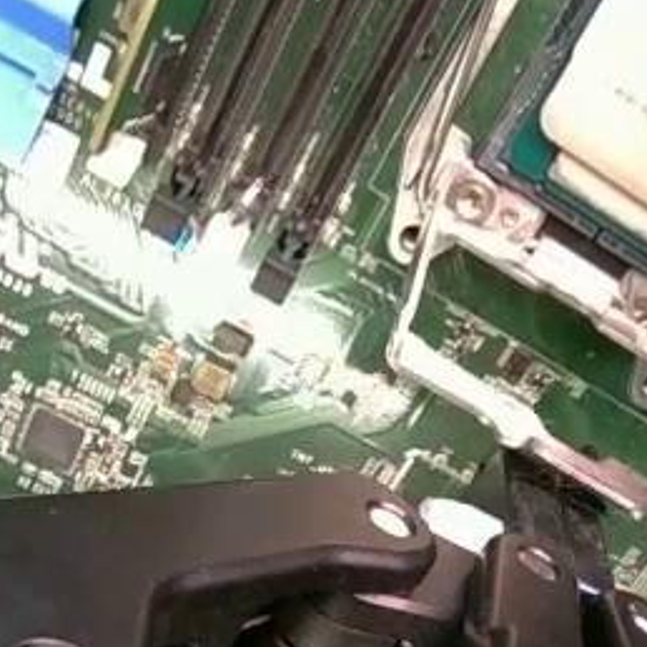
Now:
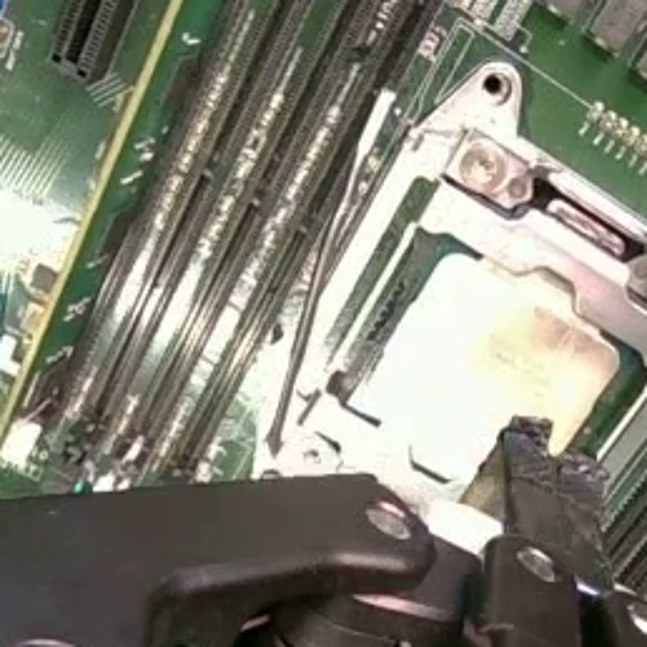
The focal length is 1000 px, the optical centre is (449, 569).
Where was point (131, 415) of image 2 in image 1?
[248, 151]
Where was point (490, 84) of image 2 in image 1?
out of view
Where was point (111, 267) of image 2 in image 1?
out of view
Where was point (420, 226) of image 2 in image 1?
out of view
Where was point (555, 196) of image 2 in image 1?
out of view
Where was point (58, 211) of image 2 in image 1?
out of view
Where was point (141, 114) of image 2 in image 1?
out of view
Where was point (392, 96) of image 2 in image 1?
out of view
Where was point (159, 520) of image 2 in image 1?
on the gripper
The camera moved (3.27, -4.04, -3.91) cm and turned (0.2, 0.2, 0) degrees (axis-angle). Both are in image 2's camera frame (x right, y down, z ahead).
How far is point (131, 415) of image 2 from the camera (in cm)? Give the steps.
Same point in image 1: (248, 151)
Lens distortion: small
Without the rotation = (248, 151) rotated by (-0.2, -0.2, 0) degrees = (245, 155)
Disparity in y = 155 − 415 = -260 px
Pixels from centre = 155 − 569 = -414 px
Depth = (focal length × move down − pixels from centre × move ahead) / disparity = (1000 × (-4.04) − (-414) × (-3.91)) / (-260) = (-4040 − 1618.74) / (-260) = -5658.74 / (-260) = 21.8 cm
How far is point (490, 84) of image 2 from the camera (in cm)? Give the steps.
Same point in image 1: out of view, so can't triangulate
Depth ≈ 18.5 cm
